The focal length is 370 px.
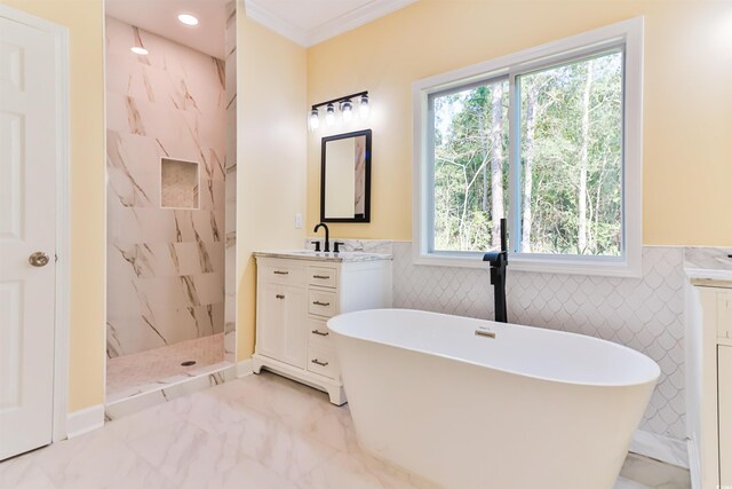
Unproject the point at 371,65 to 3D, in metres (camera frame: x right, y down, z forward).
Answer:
(0.04, -1.44, 2.97)

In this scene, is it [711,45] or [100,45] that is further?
[100,45]

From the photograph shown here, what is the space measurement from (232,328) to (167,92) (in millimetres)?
2327

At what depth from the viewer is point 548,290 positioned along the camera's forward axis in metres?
2.18

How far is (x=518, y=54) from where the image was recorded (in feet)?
7.40

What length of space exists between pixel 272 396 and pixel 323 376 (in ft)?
1.23

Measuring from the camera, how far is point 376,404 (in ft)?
5.99

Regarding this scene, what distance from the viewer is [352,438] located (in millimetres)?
2023

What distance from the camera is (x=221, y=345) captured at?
11.8 ft

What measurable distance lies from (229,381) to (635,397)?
2.51 meters

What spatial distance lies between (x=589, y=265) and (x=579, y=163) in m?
0.61

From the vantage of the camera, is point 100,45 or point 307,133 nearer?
point 100,45

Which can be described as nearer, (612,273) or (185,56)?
(612,273)

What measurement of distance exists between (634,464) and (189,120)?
4227 mm

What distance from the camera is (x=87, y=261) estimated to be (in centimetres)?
207

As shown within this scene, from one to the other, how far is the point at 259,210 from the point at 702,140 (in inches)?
111

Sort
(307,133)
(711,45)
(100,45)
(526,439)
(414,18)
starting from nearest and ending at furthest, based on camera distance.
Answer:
(526,439), (711,45), (100,45), (414,18), (307,133)

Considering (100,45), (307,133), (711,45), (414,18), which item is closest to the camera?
(711,45)

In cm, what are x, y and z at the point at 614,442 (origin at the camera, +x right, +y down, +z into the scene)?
(89, 70, 131)

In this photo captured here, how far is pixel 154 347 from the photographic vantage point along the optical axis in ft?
11.2

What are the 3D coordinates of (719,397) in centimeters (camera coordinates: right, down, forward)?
(118, 51, 122)

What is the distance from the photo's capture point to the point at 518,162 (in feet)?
7.76

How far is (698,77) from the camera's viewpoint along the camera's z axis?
1770 mm
